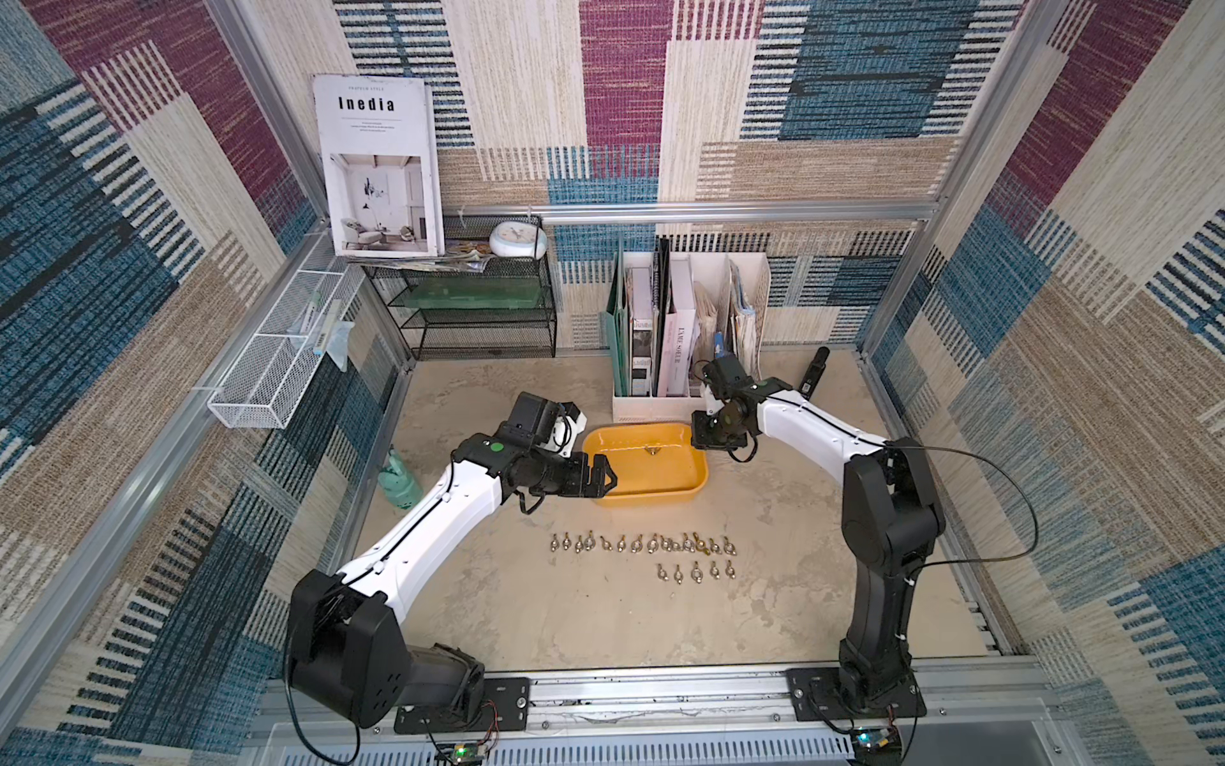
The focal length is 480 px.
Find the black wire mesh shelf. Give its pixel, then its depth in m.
(505, 307), 0.947 m
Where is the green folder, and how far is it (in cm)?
(617, 315), 86.4 cm
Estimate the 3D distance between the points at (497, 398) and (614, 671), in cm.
64.1
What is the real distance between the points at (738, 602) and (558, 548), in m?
0.338
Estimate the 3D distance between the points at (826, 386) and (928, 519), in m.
0.658
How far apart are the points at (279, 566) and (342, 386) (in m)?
0.362
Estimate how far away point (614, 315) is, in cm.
86.2
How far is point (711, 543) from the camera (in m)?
0.909
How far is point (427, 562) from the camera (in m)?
0.472
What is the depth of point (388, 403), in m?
1.199
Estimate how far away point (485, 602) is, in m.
0.851
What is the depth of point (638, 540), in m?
0.910
